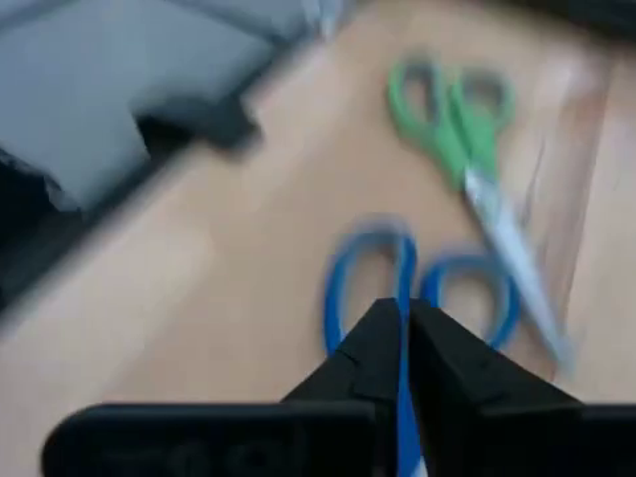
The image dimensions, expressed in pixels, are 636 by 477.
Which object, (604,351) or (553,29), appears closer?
(604,351)

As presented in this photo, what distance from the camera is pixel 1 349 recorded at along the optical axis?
0.125m

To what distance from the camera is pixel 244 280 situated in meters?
0.141

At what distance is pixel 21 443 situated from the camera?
113 millimetres

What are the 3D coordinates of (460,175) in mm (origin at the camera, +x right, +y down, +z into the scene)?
(57, -25, 167)

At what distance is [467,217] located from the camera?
0.158 metres

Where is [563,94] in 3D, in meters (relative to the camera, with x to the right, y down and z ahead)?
(0.127, -0.075, 0.211)

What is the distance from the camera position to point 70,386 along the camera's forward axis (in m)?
0.121

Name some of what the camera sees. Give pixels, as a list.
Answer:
- blue scissors [406,272]

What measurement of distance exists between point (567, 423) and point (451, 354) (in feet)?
0.123

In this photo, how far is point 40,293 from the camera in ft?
0.445

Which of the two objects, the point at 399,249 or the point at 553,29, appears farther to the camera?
the point at 553,29

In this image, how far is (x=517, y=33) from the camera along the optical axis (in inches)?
9.42

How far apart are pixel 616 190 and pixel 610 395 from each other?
92mm

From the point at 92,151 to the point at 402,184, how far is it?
0.386 ft

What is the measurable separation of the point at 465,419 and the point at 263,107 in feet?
0.519

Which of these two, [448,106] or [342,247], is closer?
[342,247]

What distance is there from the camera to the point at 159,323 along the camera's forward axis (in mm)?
132
